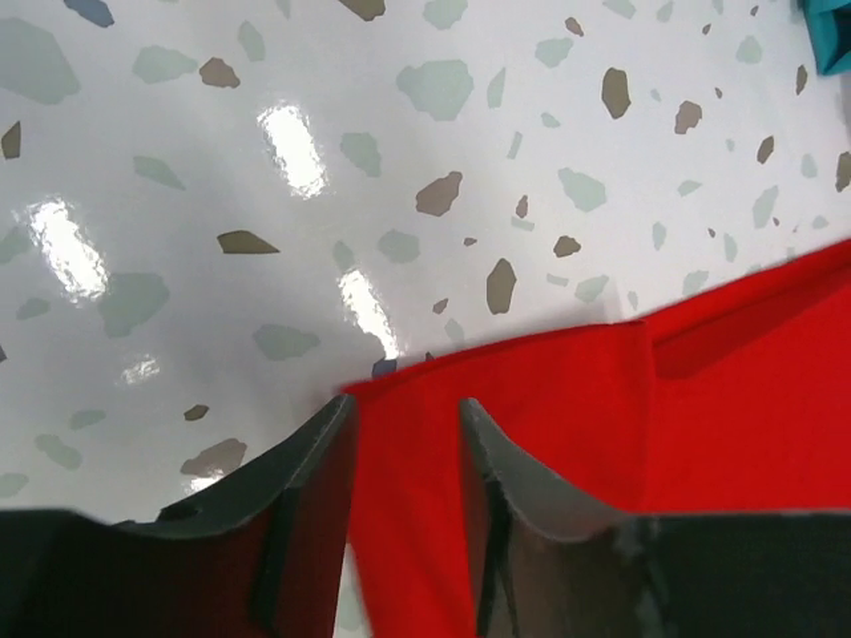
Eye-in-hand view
Q1. How much space is there between your fingertips and the red cloth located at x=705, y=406 in centimeters? No need to be exact.
A1. 16 cm.

